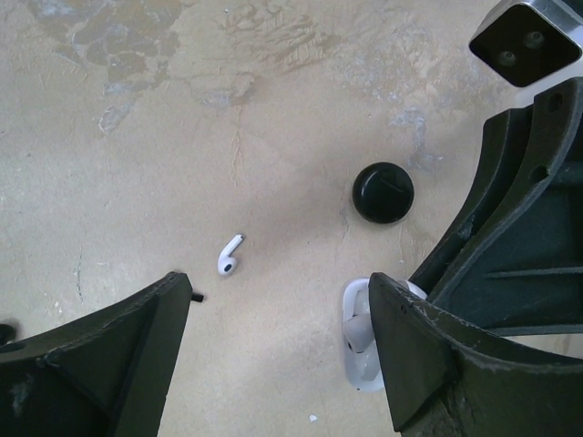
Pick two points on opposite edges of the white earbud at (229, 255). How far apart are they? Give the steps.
True size: about 2.9 cm
Edge pixels: (224, 275), (234, 237)
Apparent size = sqrt((234 - 224)^2 + (275 - 237)^2) = 39 px
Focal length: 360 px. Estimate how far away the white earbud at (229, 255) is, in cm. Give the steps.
Depth = focal length * true size / apparent size = 360 * 2.9 / 39 = 26.8 cm
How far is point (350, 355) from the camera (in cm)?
15.1
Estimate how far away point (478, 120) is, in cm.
31.1
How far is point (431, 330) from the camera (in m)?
0.085
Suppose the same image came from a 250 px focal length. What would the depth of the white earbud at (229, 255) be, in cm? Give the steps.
Depth = focal length * true size / apparent size = 250 * 2.9 / 39 = 18.6 cm
